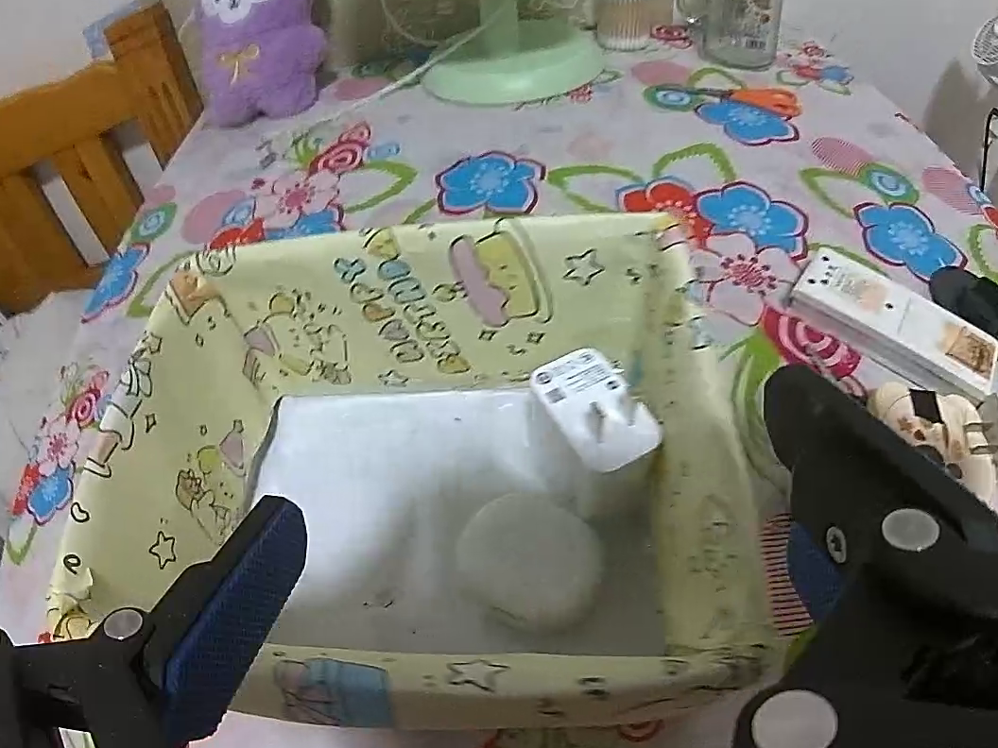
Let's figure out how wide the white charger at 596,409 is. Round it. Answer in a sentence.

In reality, the white charger at 596,409 is 1 in wide.

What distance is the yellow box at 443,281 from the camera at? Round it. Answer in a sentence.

The depth at the yellow box at 443,281 is 8 in.

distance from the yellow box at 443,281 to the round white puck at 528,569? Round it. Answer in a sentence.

The actual distance between the yellow box at 443,281 and the round white puck at 528,569 is close to 4 in.

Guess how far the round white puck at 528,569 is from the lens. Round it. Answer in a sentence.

In camera coordinates, the round white puck at 528,569 has a depth of 8 in.

